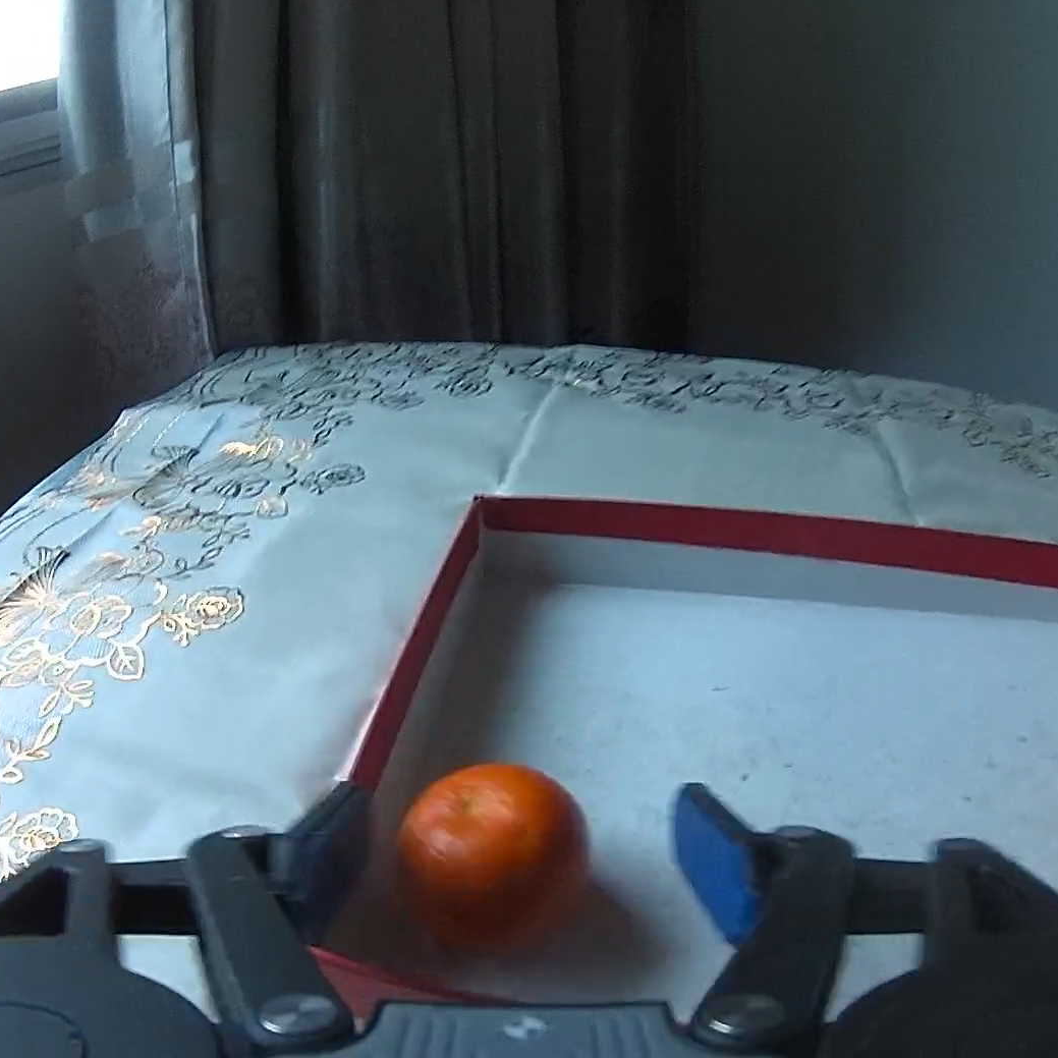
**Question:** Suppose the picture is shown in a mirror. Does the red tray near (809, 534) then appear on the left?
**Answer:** yes

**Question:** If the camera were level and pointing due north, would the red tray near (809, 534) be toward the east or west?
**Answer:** east

